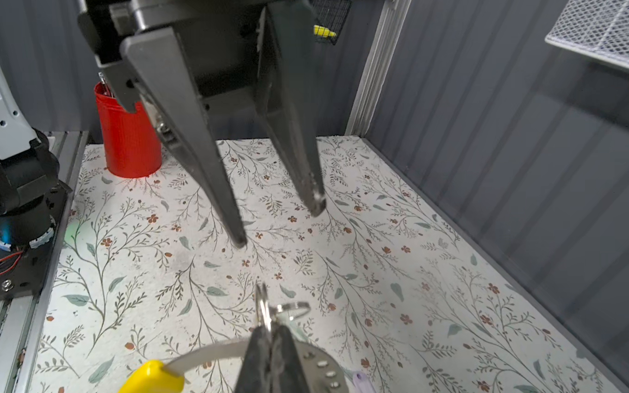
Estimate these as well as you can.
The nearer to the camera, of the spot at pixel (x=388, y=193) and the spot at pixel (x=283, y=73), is the spot at pixel (x=283, y=73).
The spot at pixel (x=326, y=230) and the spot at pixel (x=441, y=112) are 0.385 metres apart.
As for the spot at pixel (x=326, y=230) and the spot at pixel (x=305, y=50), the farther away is the spot at pixel (x=326, y=230).
